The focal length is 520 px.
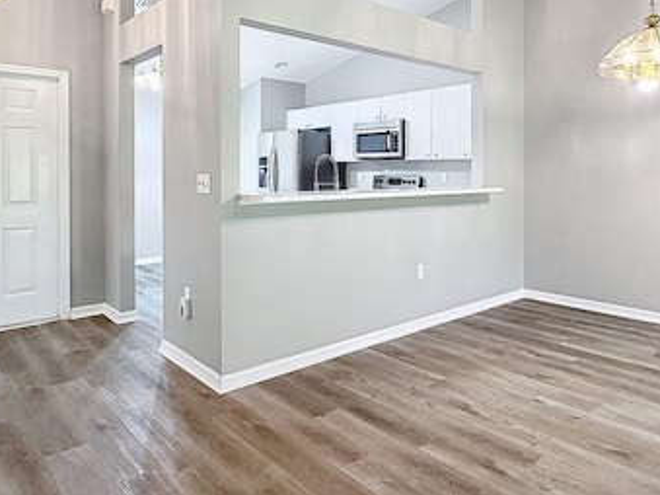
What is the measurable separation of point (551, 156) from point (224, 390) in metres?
3.75

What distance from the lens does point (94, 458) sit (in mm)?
2600

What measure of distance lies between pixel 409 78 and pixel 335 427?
4.55 m

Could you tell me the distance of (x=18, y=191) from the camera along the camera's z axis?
4.41m

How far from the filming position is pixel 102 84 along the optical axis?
4.61 meters

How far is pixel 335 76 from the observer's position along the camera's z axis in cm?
711

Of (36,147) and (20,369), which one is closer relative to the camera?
(20,369)

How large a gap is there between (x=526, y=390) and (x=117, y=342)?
9.69ft

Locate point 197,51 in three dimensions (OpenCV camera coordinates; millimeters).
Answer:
(-843, -1267, 3220)

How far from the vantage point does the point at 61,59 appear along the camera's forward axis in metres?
4.38

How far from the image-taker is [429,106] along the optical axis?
539 centimetres

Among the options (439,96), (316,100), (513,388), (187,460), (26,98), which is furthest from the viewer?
(316,100)

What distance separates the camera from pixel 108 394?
3.28 meters

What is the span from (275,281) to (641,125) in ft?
11.4

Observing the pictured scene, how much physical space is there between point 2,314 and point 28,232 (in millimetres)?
673

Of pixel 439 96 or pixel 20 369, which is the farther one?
pixel 439 96

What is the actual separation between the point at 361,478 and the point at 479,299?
2.91 metres

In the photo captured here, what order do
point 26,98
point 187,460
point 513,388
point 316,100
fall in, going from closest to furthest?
1. point 187,460
2. point 513,388
3. point 26,98
4. point 316,100

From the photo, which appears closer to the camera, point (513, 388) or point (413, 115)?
point (513, 388)

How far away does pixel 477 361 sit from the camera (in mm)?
3719

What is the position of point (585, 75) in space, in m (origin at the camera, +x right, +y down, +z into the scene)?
(2.43, -1.64, 4.63)

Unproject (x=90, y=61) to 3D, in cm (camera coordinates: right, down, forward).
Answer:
(-212, -168, 453)

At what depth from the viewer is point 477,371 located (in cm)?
355
